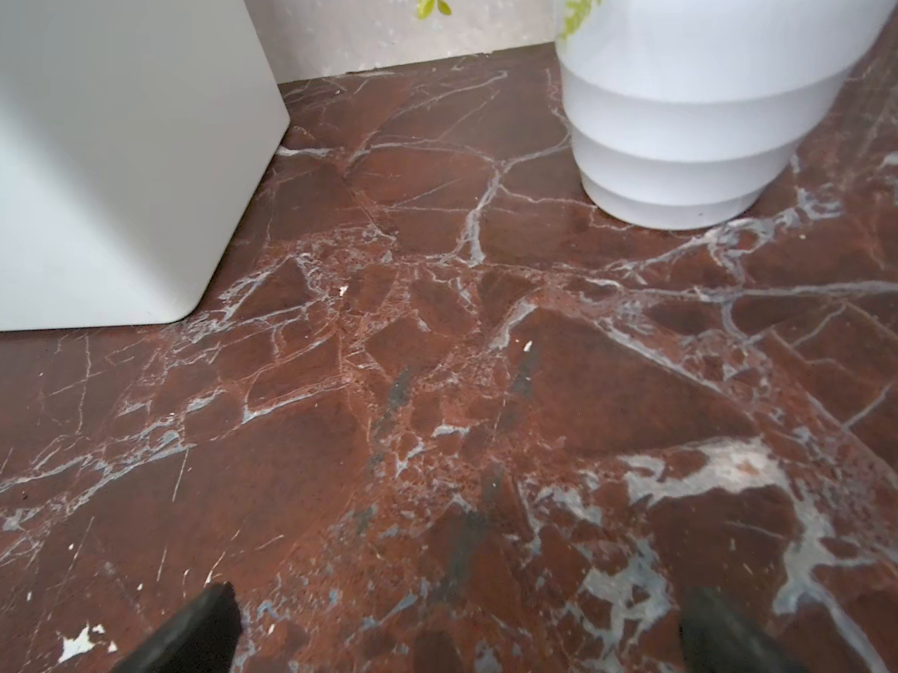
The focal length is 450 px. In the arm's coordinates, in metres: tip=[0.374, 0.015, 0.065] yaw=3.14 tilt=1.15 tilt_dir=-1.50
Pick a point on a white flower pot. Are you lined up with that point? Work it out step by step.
White flower pot: at (695, 122)
Spot straight below the gripper: (478, 647)
Error right in the picture ≈ 0.095 m
Error up in the picture ≈ 0.143 m
Picture right, in the arm's axes = (cos(yaw), sin(yaw)) = (cos(3.14), sin(3.14)) = (-1.000, 0.002)
Picture up, in the arm's axes = (-sin(yaw), cos(yaw)) = (-0.002, -1.000)
Move = error right × picture right + error up × picture up = 0.095 × (-1.000, 0.002) + 0.143 × (-0.002, -1.000) = (-0.095, -0.143) m
Target = tip + move = (0.374, 0.015) + (-0.095, -0.143) = (0.279, -0.128) m
Distance to move = √((-0.095)² + (-0.143)²) = 0.172 m
Lined up (within 0.02 m)? 0.172 ≥ 0.02, so no
